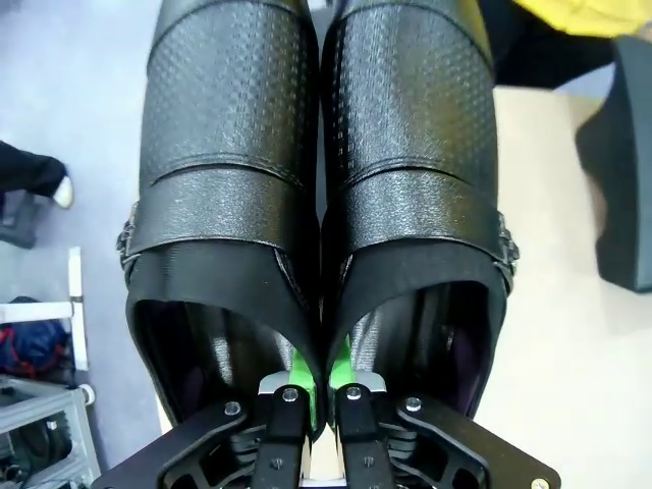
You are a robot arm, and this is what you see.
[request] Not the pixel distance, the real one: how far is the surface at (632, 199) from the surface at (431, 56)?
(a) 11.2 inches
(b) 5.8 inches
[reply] a
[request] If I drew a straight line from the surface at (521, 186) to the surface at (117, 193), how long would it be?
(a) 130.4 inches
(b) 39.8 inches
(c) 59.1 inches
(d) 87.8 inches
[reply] c
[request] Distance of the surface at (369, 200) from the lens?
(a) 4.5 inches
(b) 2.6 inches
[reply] a
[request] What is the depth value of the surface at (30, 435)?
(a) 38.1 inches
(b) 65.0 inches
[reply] a
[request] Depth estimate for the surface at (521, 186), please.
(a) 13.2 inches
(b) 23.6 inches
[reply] a
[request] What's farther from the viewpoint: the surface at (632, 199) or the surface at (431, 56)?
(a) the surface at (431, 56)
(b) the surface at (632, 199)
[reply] b
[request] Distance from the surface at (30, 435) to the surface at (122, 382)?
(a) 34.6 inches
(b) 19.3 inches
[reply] b
